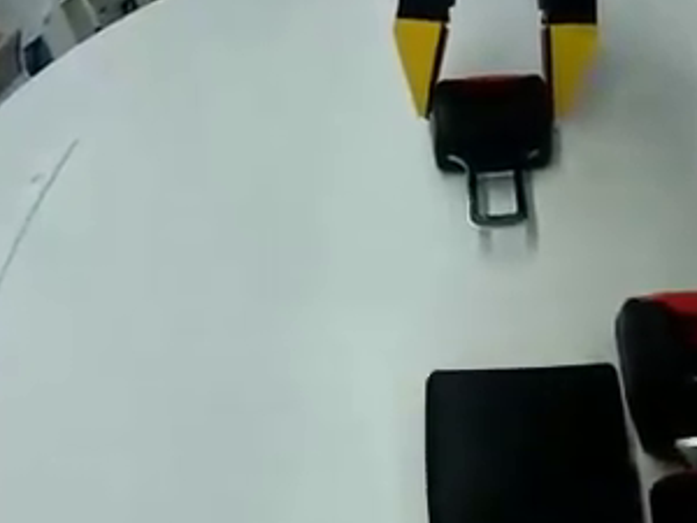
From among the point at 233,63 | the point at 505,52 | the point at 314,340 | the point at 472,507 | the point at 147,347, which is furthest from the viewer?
the point at 233,63

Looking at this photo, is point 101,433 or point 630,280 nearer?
point 630,280

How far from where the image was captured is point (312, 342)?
177 mm

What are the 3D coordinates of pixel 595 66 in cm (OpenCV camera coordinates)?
(12.8, -11.9, 24.3)

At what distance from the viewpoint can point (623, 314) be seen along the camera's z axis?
131 mm

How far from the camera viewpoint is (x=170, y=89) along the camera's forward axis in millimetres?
362

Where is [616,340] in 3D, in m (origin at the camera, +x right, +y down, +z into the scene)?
(0.084, 0.023, 0.137)

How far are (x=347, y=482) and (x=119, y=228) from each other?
0.202 meters

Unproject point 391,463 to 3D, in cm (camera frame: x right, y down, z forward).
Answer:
(1.1, 6.1, 14.2)

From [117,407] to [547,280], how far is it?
182 mm

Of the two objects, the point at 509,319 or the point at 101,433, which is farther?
the point at 101,433

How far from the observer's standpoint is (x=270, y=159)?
9.99 inches

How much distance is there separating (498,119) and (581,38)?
0.182 ft

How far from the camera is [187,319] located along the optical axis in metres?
0.204

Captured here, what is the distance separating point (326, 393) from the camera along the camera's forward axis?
0.163m

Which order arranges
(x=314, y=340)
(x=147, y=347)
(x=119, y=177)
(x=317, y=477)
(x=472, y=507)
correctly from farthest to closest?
1. (x=119, y=177)
2. (x=147, y=347)
3. (x=314, y=340)
4. (x=317, y=477)
5. (x=472, y=507)

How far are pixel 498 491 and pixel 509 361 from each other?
0.058 m

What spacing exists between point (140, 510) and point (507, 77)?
9.14 inches

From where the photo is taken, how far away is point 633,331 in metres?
0.122

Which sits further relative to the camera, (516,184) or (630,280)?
(516,184)

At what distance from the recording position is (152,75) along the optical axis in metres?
0.403

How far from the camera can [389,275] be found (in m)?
0.185

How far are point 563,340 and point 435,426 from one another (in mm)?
63
